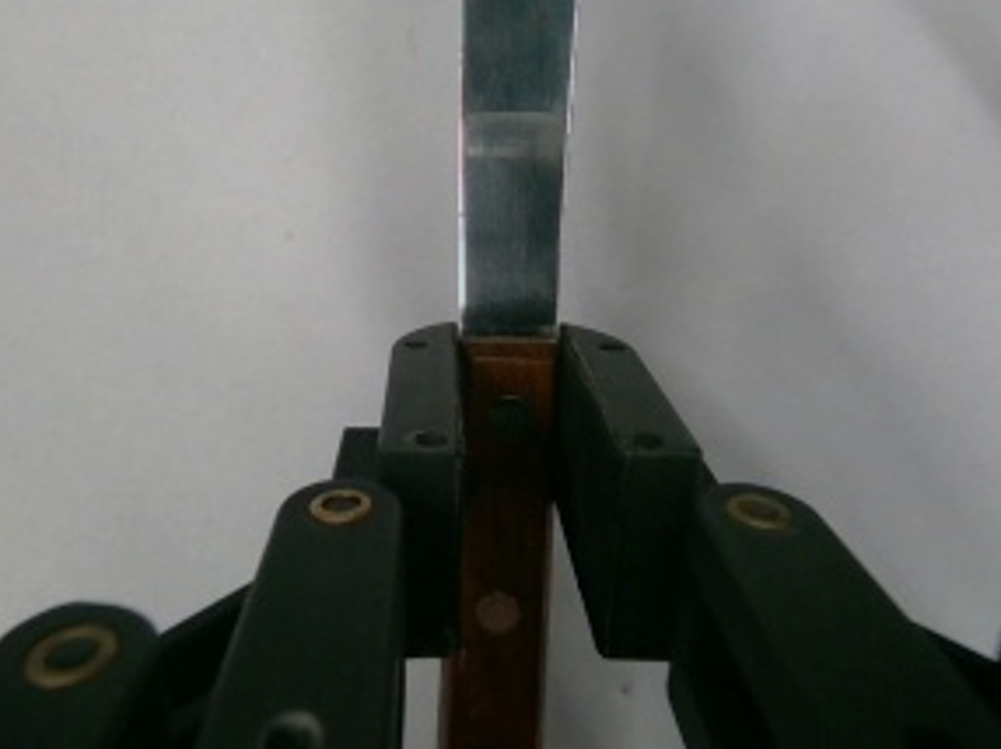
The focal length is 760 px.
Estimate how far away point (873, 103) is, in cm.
13.6
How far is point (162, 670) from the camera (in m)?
0.058
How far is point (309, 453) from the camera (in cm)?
13.3
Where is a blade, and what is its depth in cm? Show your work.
Pixel: (519, 99)
Opposite edges: (463, 120), (564, 123)
Size in pixels = sqrt((564 - 463)^2 + (123 - 120)^2) = 101 px
True size: about 1.2 cm
Distance = focal length * true size / size in pixels = 760 * 1.2 / 101 = 9.0 cm
